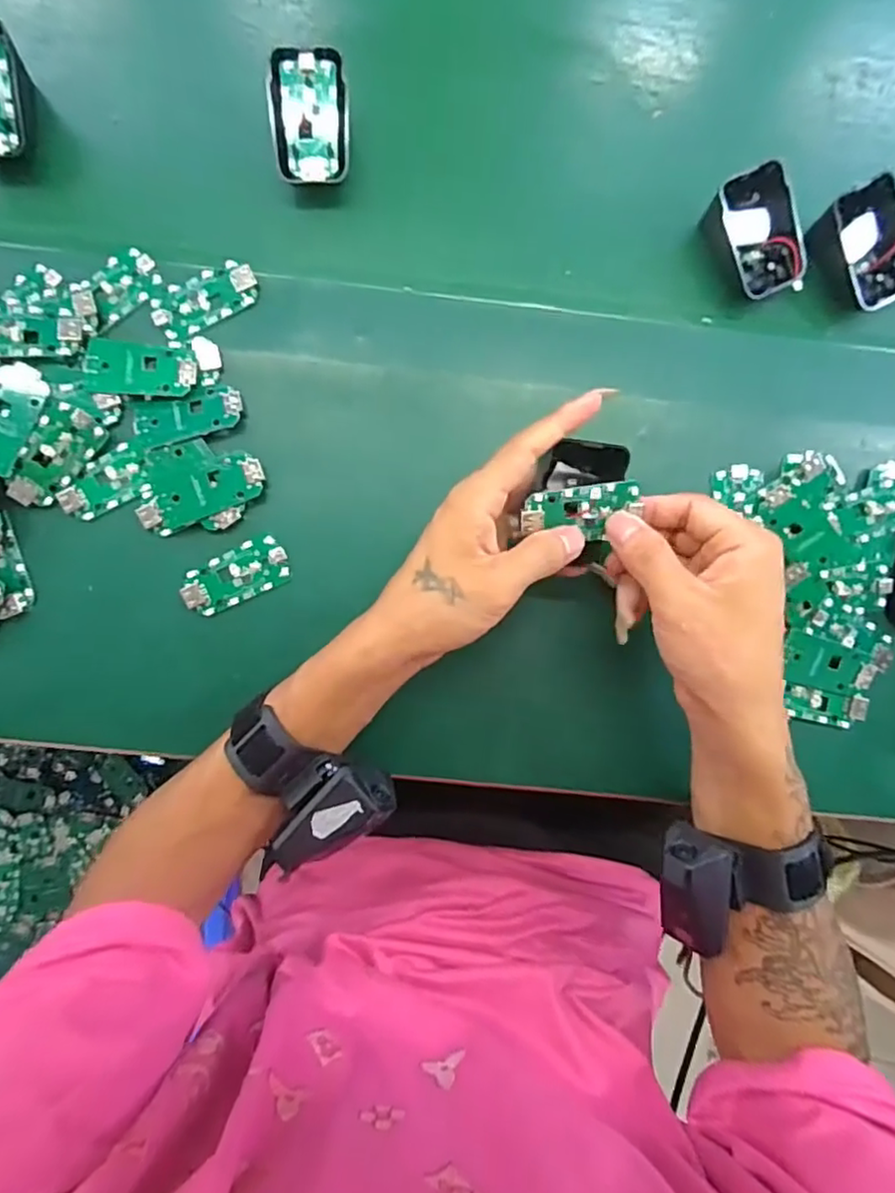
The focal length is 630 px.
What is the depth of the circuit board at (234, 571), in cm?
38.0
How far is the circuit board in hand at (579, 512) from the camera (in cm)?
32.7
